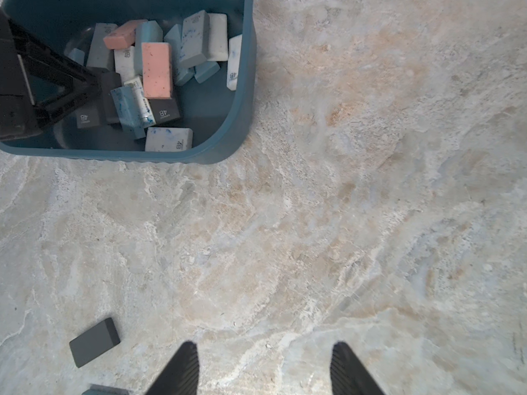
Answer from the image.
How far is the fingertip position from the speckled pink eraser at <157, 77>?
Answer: about 24.0 cm
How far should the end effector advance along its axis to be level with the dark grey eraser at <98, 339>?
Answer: about 11.6 cm
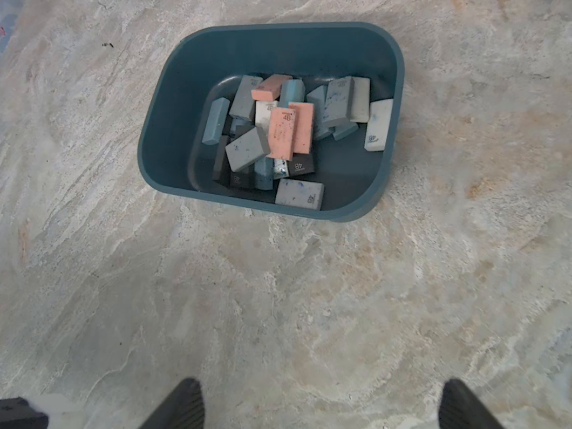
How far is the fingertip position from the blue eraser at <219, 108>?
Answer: about 33.0 cm
